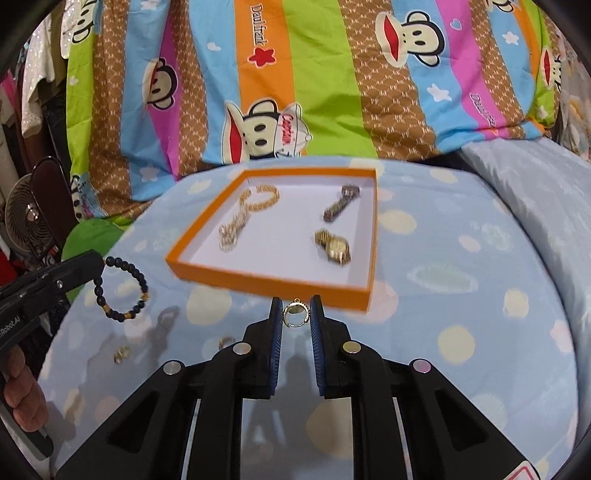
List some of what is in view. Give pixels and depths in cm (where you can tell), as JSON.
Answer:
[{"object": "slim dark watch", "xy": [340, 203], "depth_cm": 28.1}, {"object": "orange tray", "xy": [266, 280], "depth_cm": 18.2}, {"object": "striped cartoon quilt", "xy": [295, 92], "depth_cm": 43.8}, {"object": "gold watch", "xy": [334, 247], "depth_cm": 21.8}, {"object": "small gold hoop earring", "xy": [294, 313]}, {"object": "fan", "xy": [22, 218]}]

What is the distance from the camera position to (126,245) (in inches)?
12.46

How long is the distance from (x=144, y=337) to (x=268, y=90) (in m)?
0.537

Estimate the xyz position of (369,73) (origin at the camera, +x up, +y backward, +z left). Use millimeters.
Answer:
(411, -399, -171)

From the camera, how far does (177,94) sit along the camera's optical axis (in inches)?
20.29

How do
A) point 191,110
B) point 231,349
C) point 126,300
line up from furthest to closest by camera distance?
point 191,110 > point 126,300 > point 231,349

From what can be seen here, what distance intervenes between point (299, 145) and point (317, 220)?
0.277 m

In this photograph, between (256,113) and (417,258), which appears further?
(256,113)

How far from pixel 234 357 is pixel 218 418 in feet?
0.088

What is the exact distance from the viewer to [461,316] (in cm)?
15.2

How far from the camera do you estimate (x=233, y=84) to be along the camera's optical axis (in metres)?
0.431

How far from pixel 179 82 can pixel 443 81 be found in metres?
0.746

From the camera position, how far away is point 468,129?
13.53 inches

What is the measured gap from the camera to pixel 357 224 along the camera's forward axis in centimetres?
25.7

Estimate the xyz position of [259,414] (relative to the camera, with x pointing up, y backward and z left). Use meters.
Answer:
(-0.117, -0.129, 0.027)

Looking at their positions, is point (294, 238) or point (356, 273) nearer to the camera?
point (356, 273)

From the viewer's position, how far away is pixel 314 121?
18.04 inches

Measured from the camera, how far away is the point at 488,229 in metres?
0.213
